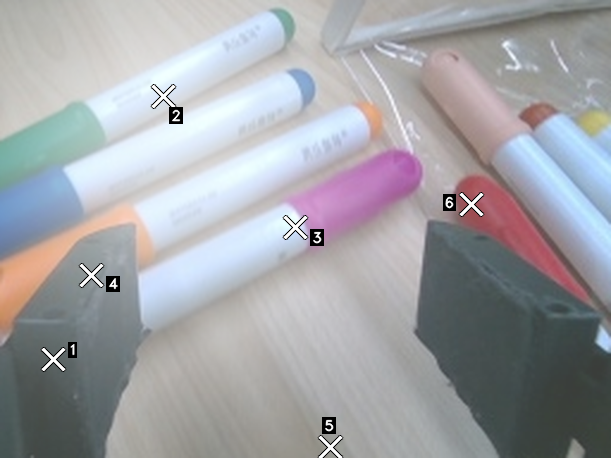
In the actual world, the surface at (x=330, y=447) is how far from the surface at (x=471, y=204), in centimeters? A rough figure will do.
Approx. 8 cm
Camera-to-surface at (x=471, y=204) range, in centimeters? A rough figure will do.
Approx. 16 cm
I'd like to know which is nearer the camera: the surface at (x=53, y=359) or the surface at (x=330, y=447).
The surface at (x=53, y=359)
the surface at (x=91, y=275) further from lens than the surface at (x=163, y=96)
No
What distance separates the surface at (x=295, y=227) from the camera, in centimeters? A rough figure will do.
Approx. 14 cm
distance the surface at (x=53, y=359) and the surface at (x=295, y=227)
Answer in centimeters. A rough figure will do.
Approx. 9 cm
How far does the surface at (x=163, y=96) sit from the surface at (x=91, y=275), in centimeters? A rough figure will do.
Approx. 10 cm
